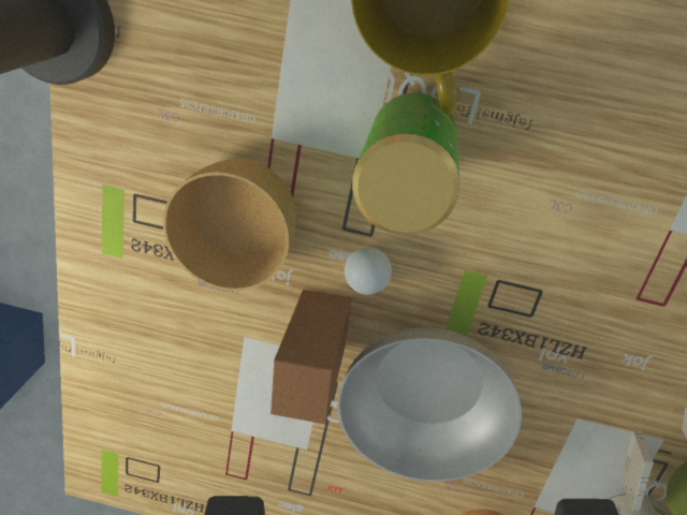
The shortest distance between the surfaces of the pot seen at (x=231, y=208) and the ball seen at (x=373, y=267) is 4.8 cm.
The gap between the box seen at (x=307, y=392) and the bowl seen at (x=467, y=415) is 0.6 cm.
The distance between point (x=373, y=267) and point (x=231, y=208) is 13.3 cm.
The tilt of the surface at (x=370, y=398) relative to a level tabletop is 36°.
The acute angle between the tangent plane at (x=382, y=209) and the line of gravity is 90°.
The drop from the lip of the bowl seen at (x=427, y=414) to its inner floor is 4.5 cm.
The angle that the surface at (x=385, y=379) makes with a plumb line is 90°.
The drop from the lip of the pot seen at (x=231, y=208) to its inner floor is 4.6 cm.
